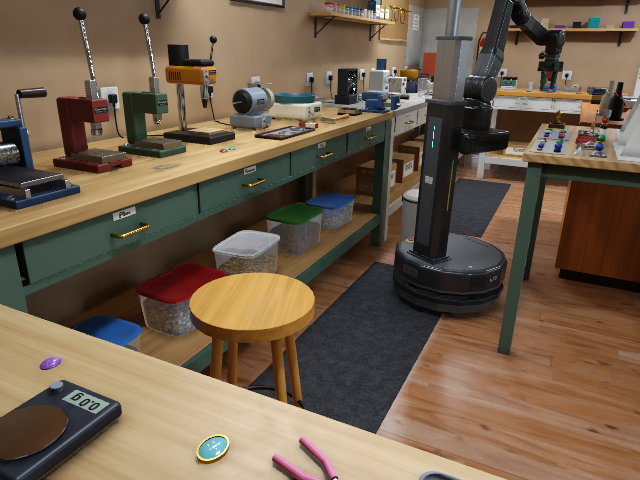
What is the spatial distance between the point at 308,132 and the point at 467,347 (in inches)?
45.77

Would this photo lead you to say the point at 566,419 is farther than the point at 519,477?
Yes

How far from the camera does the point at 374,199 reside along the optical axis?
3212 mm

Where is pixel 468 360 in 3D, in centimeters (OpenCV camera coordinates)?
(61.8, 50.2, 211.6)

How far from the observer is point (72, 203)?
3.857 ft

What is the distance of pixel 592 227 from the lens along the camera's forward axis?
106.96 inches

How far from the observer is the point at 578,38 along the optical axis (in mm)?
4878

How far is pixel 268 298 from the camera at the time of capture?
1311 millimetres

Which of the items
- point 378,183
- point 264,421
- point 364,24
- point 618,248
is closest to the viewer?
point 264,421

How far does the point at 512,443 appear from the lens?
1.672 m

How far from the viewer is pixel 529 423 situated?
1.764 m

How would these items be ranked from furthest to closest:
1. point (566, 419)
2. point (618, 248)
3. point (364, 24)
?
point (364, 24) > point (618, 248) > point (566, 419)

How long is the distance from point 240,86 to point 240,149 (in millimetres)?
1036

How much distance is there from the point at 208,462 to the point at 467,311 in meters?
2.024

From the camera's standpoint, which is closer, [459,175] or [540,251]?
[540,251]

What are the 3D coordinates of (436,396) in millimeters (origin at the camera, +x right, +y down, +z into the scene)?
(434, 583, 1893)

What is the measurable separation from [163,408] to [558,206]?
4246 millimetres

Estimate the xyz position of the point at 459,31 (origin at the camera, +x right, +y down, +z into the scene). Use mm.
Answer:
(1458, -2179, 5312)

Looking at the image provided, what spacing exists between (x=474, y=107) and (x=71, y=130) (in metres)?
1.679

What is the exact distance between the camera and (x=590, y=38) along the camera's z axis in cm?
483.5

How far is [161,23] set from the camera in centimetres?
215.1

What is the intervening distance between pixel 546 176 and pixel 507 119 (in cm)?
382.1

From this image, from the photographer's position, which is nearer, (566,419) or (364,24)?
(566,419)
